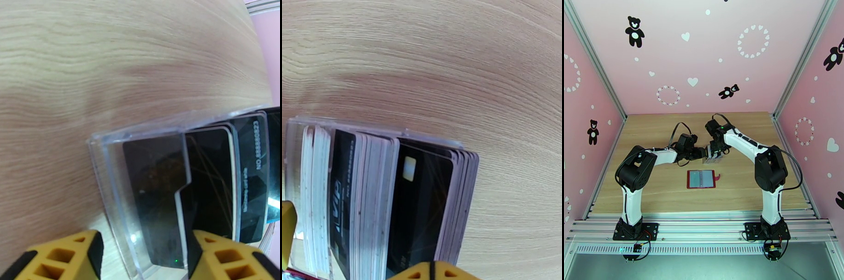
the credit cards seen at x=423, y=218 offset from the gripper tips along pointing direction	18 millimetres
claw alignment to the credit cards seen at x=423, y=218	Left 5 millimetres, up 18 millimetres
